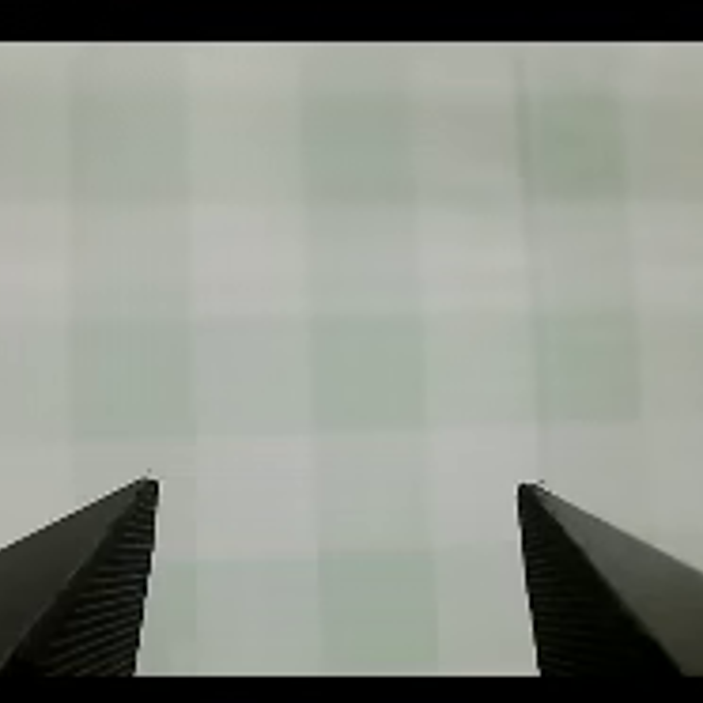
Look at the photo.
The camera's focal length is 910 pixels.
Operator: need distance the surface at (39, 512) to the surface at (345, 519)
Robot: 99 millimetres.
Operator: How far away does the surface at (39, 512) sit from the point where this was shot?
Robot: 289 millimetres.
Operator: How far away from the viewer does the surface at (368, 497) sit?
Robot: 304 millimetres.
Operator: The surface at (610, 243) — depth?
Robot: 331 millimetres.
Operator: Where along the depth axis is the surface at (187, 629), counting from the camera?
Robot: 289 millimetres.
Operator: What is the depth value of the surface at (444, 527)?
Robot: 306 millimetres.
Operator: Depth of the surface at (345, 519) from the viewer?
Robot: 302 millimetres.
